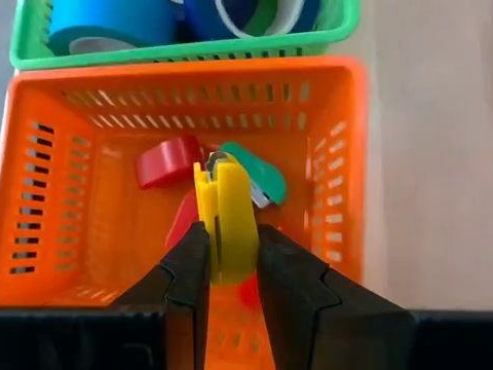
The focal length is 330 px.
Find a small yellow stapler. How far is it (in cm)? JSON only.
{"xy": [220, 181], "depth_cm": 9.3}
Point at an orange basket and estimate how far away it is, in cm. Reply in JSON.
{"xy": [79, 226], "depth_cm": 18.6}
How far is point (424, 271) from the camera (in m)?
0.150
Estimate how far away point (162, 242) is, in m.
0.179
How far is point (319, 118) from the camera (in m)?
0.153
